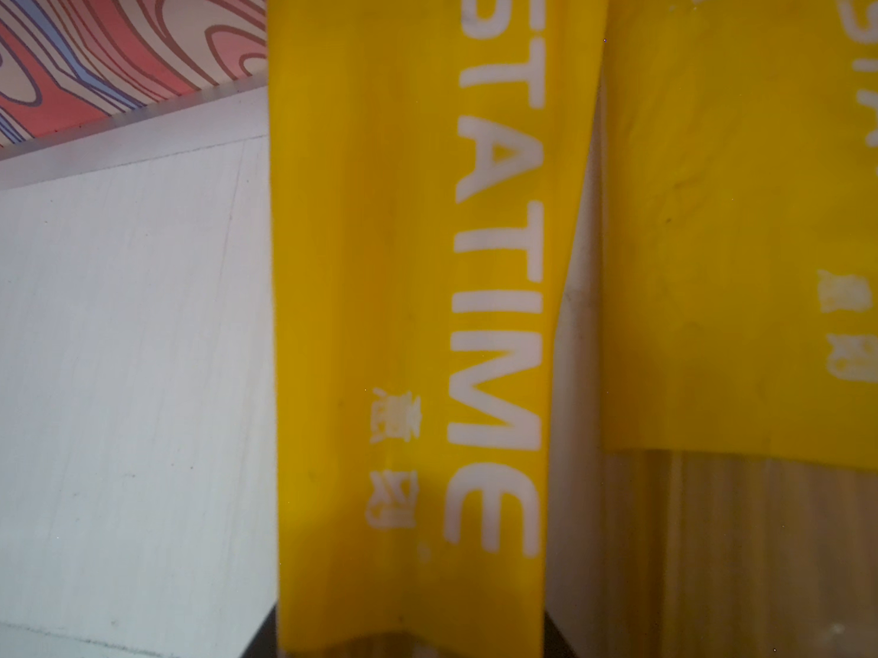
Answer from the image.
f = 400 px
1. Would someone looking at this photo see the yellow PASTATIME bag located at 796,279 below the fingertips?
No
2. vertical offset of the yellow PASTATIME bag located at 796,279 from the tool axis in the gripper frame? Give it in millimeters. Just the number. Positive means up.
62
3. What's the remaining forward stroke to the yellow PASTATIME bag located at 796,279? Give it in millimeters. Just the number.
21
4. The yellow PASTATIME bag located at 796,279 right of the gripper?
Yes
